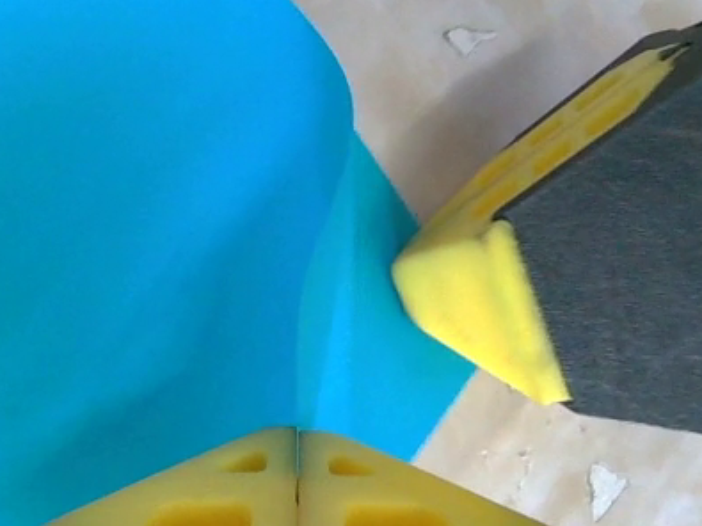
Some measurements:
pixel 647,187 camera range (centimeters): 10.1
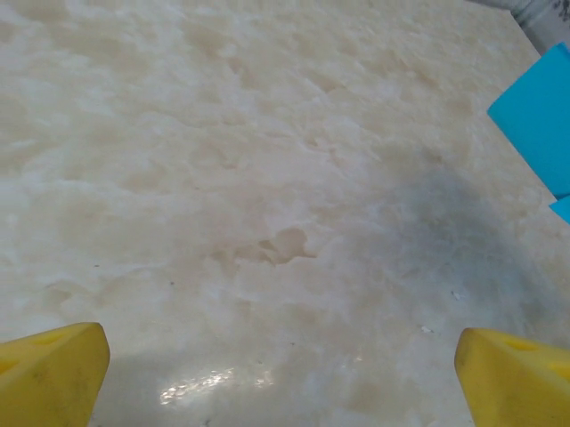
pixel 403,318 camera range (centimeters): 27.2
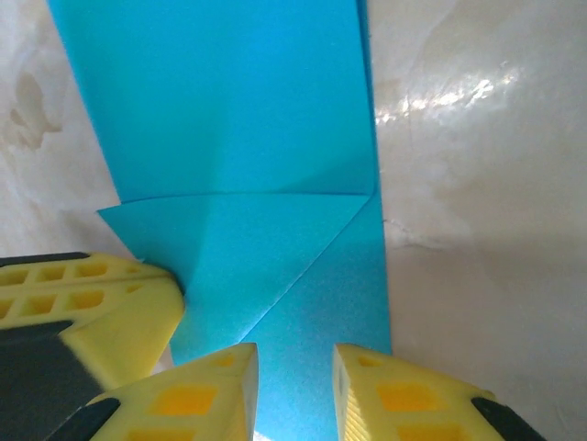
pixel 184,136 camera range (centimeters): 10.3
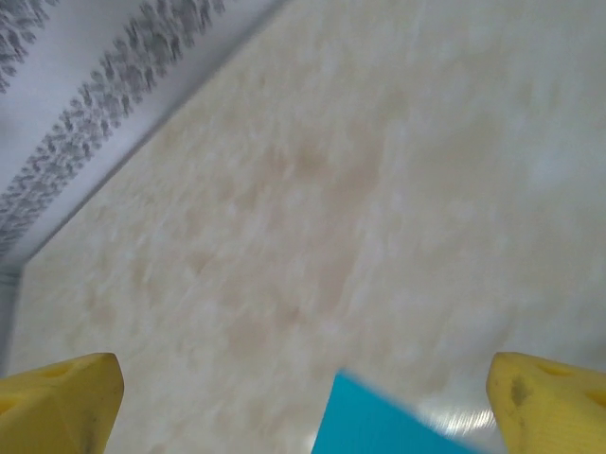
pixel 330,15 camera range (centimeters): 36.8
